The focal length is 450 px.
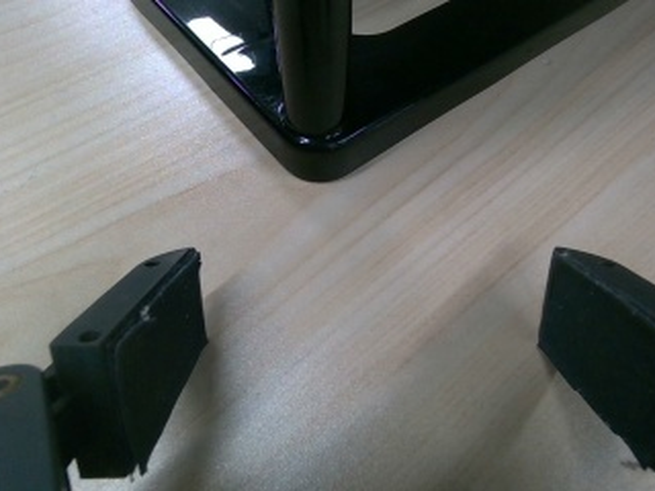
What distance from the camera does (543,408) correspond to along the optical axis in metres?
0.096

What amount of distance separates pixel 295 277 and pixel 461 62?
8.0 centimetres

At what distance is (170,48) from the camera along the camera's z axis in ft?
0.492

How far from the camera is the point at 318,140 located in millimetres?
114

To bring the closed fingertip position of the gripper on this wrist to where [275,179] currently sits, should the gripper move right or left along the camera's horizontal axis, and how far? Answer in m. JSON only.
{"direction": "left", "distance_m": 0.025}

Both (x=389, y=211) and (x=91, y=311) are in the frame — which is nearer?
(x=91, y=311)

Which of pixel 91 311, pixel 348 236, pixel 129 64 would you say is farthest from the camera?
pixel 129 64

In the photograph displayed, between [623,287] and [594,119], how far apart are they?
0.086 m

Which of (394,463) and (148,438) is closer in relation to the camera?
(148,438)

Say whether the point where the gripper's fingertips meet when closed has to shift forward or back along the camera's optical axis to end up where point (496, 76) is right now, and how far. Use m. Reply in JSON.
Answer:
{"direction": "forward", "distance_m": 0.026}

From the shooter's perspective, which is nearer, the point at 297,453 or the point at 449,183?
the point at 297,453

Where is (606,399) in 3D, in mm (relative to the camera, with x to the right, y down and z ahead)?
(46, 26, 72)

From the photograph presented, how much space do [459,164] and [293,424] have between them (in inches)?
3.25

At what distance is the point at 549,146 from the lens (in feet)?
0.427

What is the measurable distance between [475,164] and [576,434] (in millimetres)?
72

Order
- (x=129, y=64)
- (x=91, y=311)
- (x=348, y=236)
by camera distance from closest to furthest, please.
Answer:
1. (x=91, y=311)
2. (x=348, y=236)
3. (x=129, y=64)

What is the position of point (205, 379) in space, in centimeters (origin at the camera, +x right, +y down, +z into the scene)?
(-2.7, 3.0, 9.8)

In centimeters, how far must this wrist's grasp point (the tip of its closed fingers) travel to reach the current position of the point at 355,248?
0.7

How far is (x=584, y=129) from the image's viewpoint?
133 mm

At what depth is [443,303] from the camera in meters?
0.107

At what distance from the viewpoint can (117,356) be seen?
6.1 cm

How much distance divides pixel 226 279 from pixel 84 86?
0.279 ft

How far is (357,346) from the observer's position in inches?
4.01

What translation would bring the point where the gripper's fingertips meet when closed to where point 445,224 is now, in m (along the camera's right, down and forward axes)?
(0.021, -0.013, 0.004)

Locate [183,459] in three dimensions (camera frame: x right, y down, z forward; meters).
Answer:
(-0.030, 0.044, 0.091)

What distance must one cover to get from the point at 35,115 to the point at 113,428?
4.53 inches

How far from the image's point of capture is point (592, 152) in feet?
0.424
